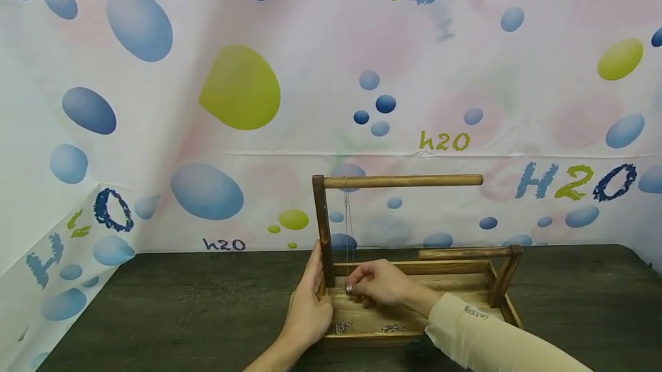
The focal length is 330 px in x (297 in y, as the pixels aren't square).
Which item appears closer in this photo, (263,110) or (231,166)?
(263,110)

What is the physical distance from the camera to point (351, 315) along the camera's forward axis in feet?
1.760

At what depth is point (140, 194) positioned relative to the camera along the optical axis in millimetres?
537

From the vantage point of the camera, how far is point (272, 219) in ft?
2.065

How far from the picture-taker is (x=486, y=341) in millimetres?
339

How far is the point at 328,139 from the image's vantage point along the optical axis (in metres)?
0.514

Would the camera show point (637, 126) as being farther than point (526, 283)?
No

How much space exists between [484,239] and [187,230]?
57.3 centimetres

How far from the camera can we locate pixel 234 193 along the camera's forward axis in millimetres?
593

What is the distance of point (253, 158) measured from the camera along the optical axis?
21.59 inches

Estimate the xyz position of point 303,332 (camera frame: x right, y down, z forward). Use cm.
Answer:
(-3.5, 20.8, 43.0)

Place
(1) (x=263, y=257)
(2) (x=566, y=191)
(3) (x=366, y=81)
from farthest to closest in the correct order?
(1) (x=263, y=257) > (2) (x=566, y=191) > (3) (x=366, y=81)

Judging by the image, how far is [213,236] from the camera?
66.4 centimetres

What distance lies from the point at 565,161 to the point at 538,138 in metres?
0.077

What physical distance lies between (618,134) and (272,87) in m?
0.528

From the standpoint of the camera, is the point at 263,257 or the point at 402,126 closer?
the point at 402,126

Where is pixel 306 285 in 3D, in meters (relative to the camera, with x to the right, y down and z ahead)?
(-0.035, 0.160, 0.487)

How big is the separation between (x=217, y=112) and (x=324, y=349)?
41.2 centimetres

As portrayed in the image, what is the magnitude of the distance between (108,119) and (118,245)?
24.9 cm

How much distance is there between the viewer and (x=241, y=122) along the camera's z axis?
0.509 metres

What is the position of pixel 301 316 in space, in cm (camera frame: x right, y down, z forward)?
(-3.9, 19.2, 44.7)

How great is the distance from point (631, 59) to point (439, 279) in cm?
45.9

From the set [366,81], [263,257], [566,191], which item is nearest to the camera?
[366,81]
